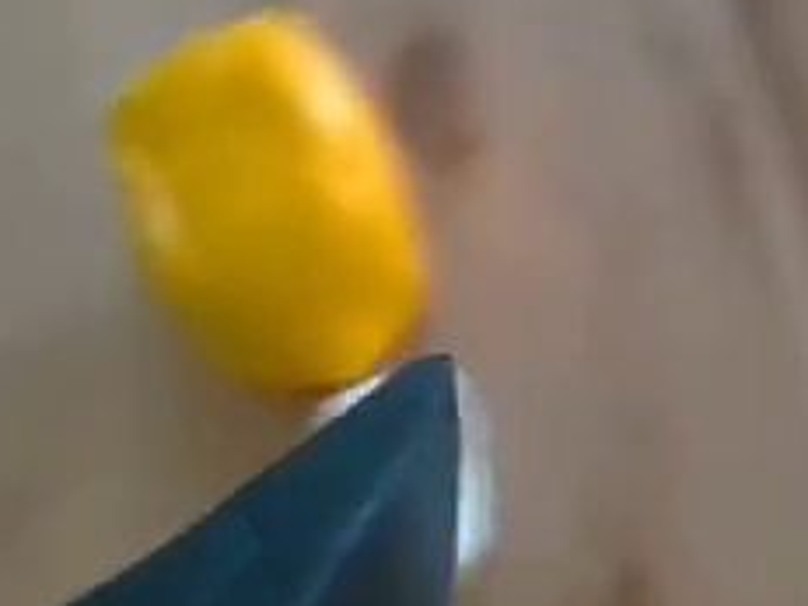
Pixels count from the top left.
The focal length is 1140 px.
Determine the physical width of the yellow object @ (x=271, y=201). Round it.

Around 4 centimeters across.

